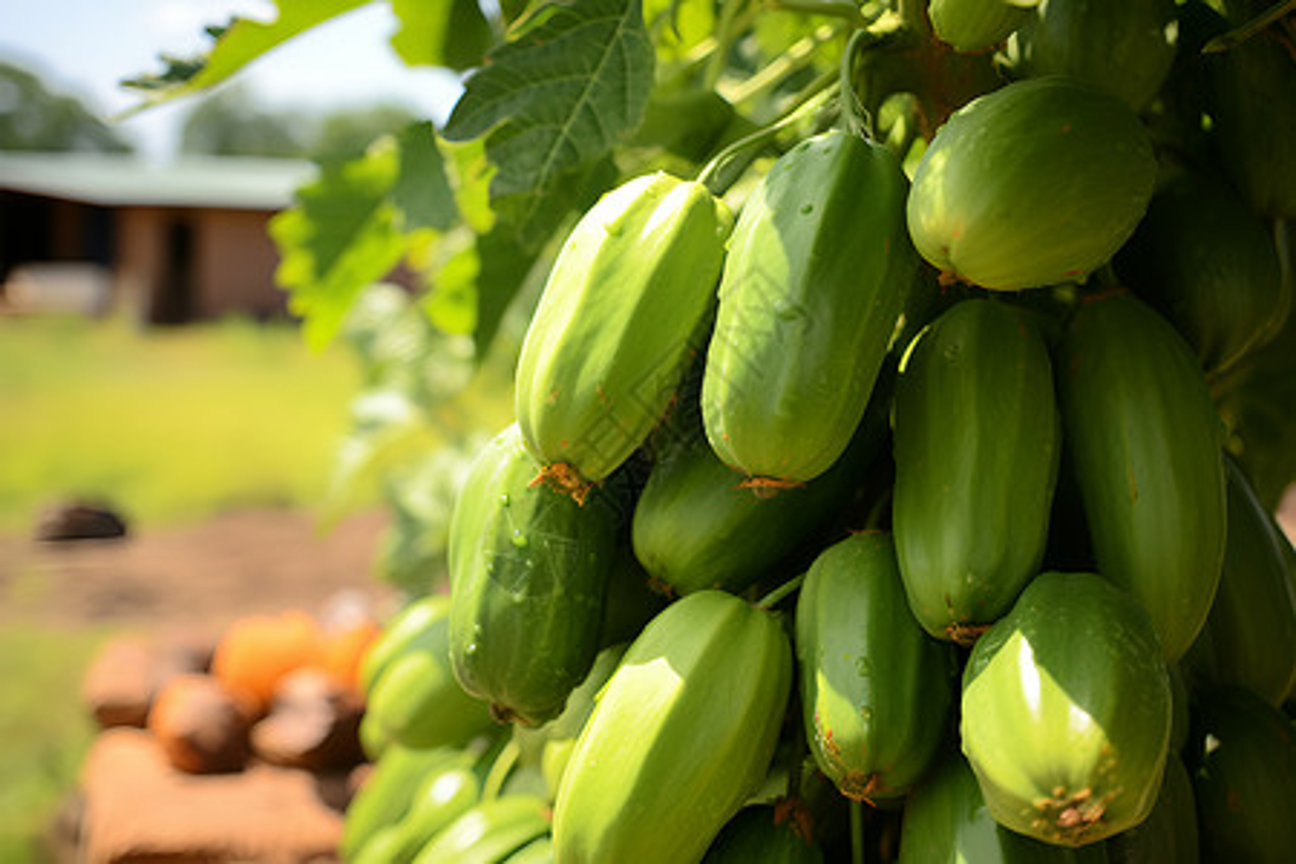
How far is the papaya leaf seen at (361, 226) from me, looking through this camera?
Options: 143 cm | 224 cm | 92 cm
143 cm
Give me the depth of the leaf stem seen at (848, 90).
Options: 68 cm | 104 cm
104 cm
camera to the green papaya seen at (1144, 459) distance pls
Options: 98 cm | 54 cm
98 cm
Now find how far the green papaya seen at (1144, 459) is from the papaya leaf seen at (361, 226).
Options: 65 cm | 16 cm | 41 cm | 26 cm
65 cm
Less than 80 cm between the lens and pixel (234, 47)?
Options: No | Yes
No
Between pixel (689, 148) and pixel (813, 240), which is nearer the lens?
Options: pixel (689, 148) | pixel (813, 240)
pixel (813, 240)
